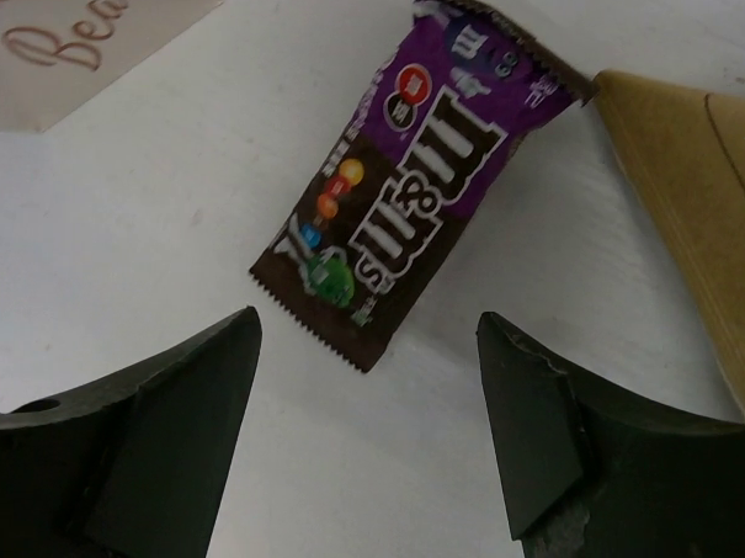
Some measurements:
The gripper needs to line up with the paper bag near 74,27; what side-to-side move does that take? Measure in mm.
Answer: left by 98 mm
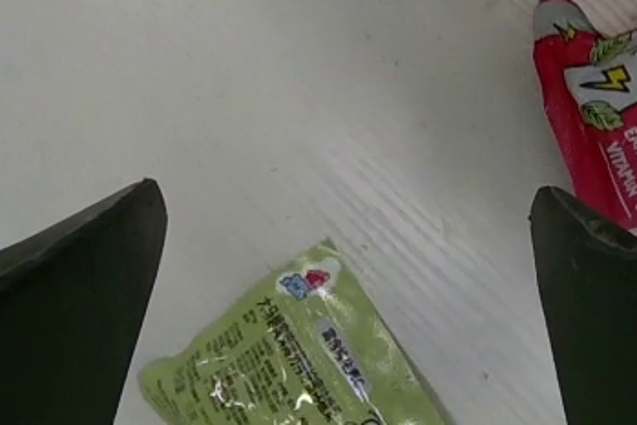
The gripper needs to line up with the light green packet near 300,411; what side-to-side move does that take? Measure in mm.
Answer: left by 22 mm
